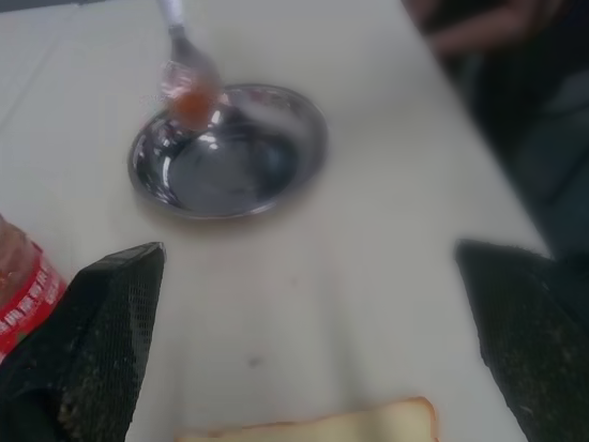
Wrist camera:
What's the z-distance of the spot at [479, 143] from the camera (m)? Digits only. 0.302
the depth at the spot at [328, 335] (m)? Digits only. 0.218
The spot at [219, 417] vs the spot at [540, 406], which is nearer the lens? spot at [540, 406]
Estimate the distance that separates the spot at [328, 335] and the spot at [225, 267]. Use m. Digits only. 0.074
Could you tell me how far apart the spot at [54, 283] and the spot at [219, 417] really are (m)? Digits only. 0.113
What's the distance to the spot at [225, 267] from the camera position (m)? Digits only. 0.251
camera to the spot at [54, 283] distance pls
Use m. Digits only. 0.220
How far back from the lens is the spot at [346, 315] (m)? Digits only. 0.225
